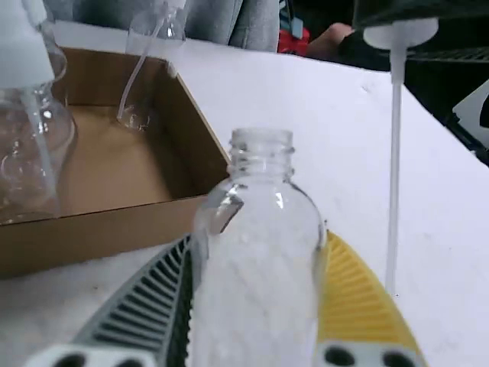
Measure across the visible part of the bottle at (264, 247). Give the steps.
Real size: about 4.0 cm
Opposite edges: (191, 247), (319, 248)
Size in pixels = sqrt((319 - 191)^2 + (248 - 247)^2) = 128 px
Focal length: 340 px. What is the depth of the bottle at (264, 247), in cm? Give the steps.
Distance = focal length * real size / size in pixels = 340 * 4.0 / 128 = 10.6 cm
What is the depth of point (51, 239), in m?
0.202
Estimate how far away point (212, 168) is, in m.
0.283
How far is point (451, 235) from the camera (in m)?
0.394
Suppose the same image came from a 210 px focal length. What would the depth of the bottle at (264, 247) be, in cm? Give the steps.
Distance = focal length * real size / size in pixels = 210 * 4.0 / 128 = 6.6 cm
